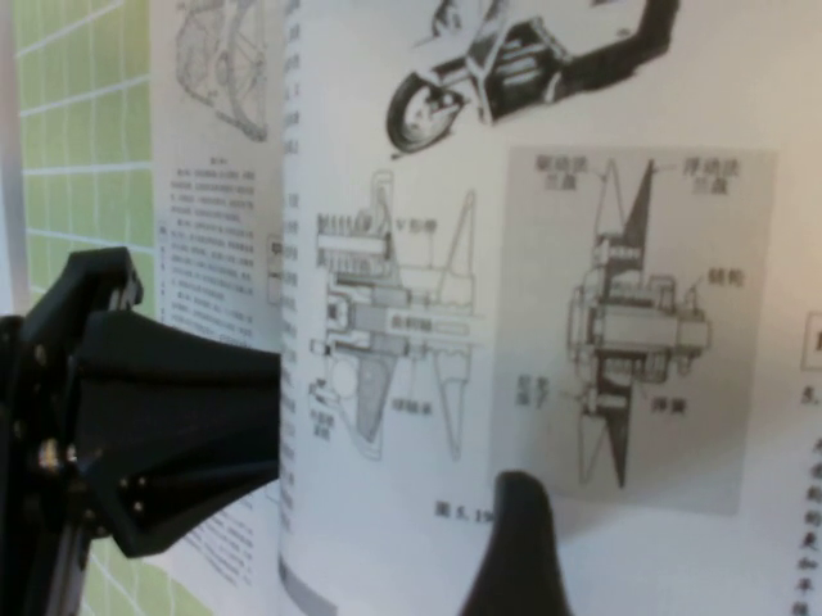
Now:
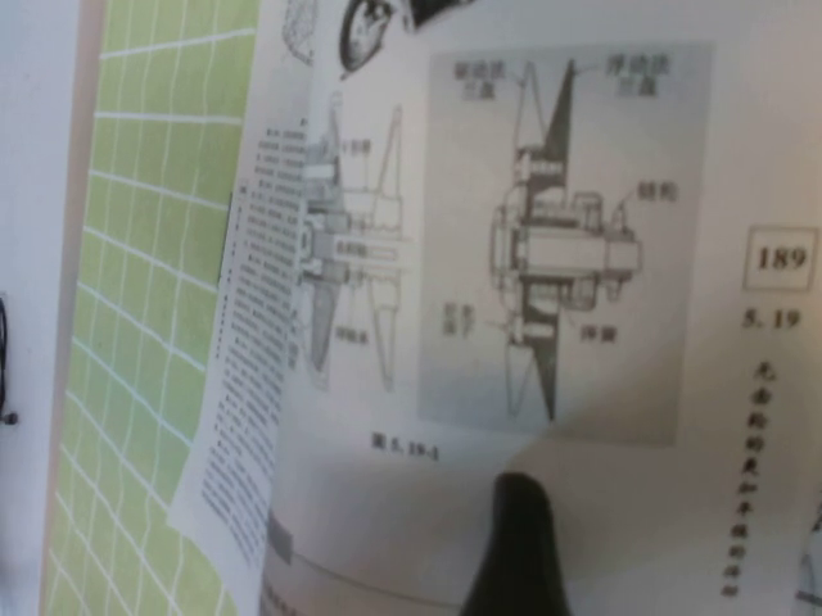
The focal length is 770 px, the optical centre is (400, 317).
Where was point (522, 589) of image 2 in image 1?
on the gripper
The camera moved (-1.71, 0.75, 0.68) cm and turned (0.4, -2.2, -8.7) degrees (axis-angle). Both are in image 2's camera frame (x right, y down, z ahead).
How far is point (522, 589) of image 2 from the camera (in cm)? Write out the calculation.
Same point in image 1: it moves with the camera, so can't triangulate
Estimated depth ≈ 8.5 cm
